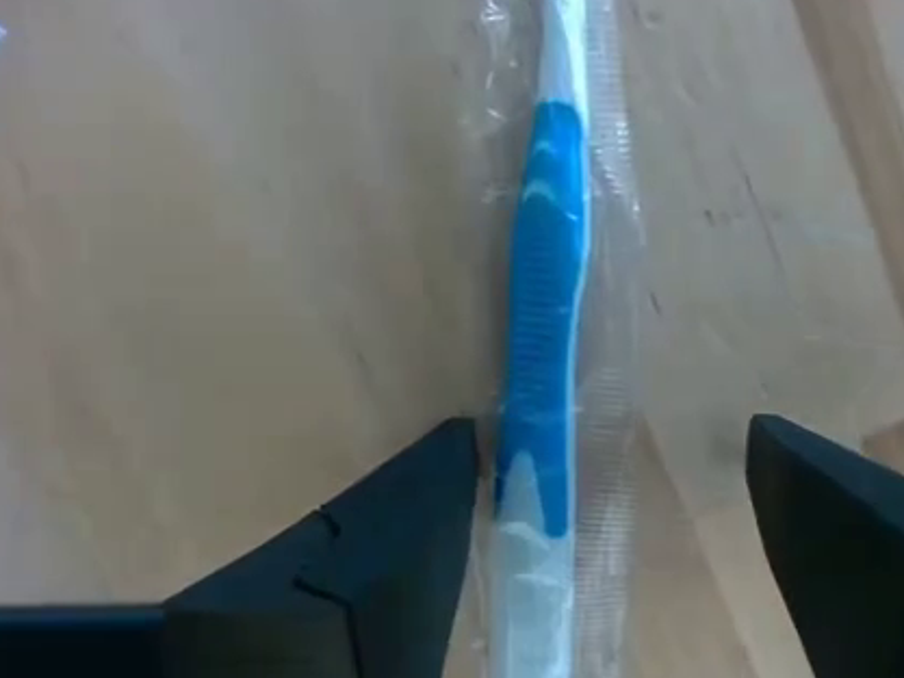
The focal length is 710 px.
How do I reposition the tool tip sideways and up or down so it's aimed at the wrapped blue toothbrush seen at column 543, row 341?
Left 12 millimetres, up 21 millimetres.

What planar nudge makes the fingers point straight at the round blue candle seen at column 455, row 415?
Not in the image.

